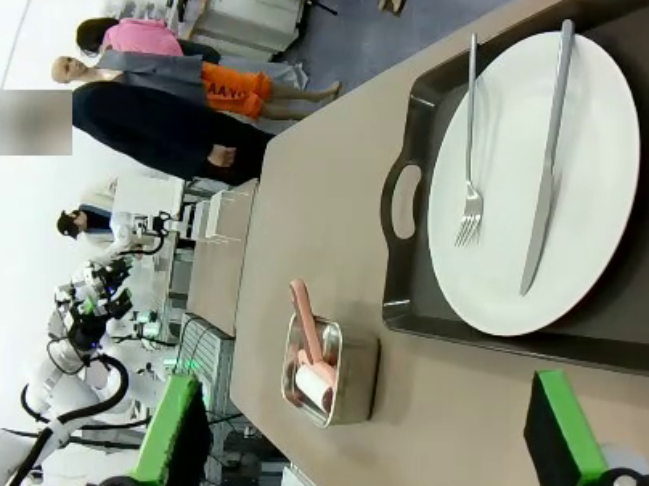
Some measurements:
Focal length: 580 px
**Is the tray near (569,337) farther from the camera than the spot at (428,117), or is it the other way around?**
spot at (428,117)

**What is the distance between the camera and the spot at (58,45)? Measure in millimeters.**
4309

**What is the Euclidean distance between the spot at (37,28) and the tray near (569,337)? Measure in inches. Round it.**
196

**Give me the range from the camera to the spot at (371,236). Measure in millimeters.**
751

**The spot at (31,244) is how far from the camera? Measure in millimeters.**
4228

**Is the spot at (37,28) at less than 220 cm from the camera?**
Nope

